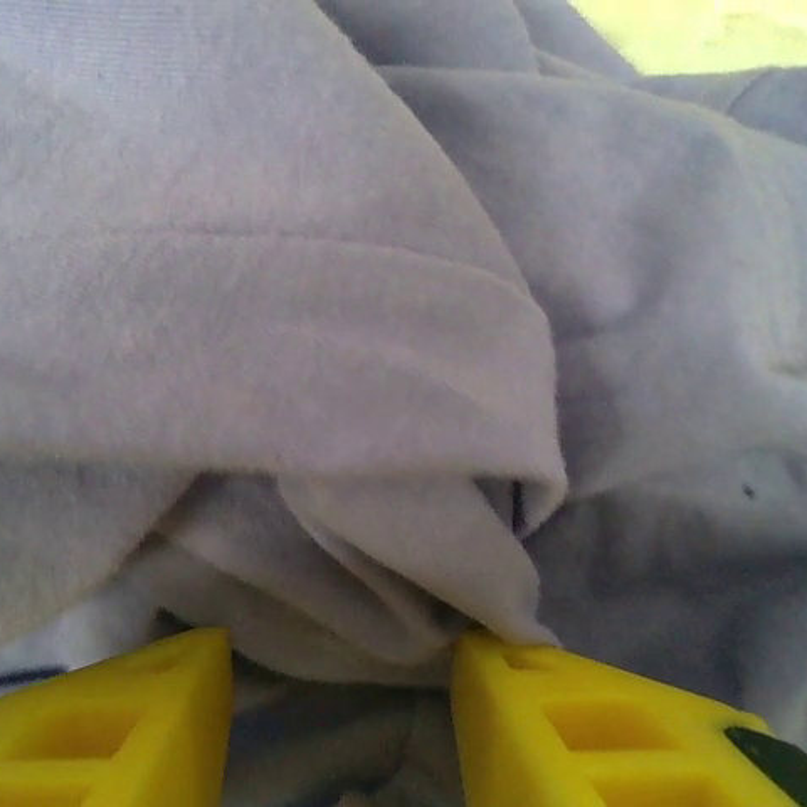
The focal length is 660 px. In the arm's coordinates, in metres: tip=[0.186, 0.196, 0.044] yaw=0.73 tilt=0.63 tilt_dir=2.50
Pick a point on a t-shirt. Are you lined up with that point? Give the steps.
T-shirt: at (222, 253)
Going straight down, the gripper lands at: (342, 660)
Error right in the picture ≈ -0.007 m
Error up in the picture ≈ 0.045 m
Picture right, in the arm's axes = (cos(yaw), sin(yaw)) = (cos(0.73), sin(0.73)) = (0.745, 0.667)
Picture up, in the arm's axes = (-sin(yaw), cos(yaw)) = (-0.667, 0.745)
Move = error right * picture right + error up * picture up = -0.007 * (0.745, 0.667) + 0.045 * (-0.667, 0.745) = (-0.035, 0.029) m
New position = tip + move = (0.186, 0.196) + (-0.035, 0.029) = (0.151, 0.225) m
Length of the move = sqrt((-0.035)^2 + 0.029^2) = 0.045 m
Lined up (within 0.02 m)? 0.045 >= 0.02, so no
